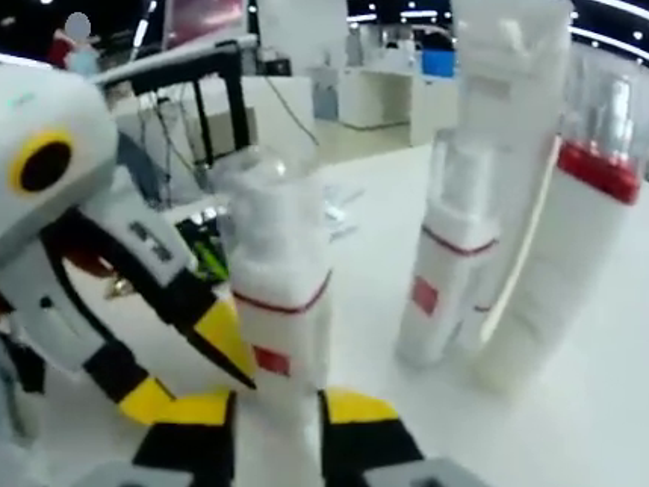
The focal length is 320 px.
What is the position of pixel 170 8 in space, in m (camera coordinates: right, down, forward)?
(-0.314, -0.529, 0.493)

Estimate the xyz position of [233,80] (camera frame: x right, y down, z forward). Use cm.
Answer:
(-17.4, -33.4, 56.5)

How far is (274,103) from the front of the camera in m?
1.807

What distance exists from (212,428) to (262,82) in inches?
77.85

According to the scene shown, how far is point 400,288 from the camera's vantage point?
0.227m

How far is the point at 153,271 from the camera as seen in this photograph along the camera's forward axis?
0.127 m

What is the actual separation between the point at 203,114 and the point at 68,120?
1527 millimetres

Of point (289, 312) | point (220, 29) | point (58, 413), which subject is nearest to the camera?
point (289, 312)

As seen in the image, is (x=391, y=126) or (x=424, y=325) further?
(x=391, y=126)

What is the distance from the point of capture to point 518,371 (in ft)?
0.474

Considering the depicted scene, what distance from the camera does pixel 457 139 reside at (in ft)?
0.361

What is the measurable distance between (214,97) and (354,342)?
5.698 feet

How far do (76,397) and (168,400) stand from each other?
0.096 metres

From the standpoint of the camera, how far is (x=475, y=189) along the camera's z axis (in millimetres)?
105

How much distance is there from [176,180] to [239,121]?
28.98 inches

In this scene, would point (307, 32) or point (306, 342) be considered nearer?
point (306, 342)

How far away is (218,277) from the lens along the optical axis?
0.754 feet

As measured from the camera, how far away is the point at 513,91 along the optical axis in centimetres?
10.2

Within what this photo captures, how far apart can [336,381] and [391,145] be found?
2.949 metres

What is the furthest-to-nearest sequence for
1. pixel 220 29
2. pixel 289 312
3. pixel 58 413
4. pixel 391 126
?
pixel 391 126 → pixel 220 29 → pixel 58 413 → pixel 289 312

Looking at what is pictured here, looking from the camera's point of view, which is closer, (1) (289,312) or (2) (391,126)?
(1) (289,312)

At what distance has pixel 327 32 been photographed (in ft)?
11.672

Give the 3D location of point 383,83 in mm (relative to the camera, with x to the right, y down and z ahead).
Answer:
(690, -1727, 3109)
